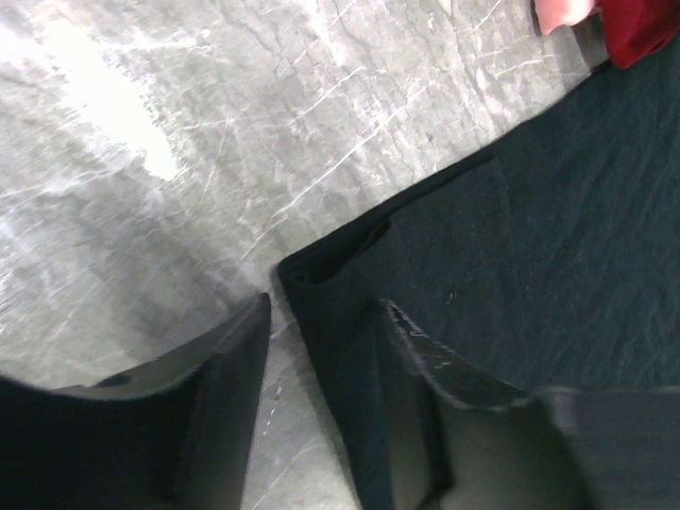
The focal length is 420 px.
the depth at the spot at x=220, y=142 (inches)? About 5.3 inches.
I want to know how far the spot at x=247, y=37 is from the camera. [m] About 0.135 metres.
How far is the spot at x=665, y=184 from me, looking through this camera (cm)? About 28.3 centimetres.
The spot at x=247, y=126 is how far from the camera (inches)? About 5.5 inches.
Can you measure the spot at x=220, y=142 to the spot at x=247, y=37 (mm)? About 35 millimetres.
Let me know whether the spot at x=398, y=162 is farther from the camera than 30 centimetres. No.
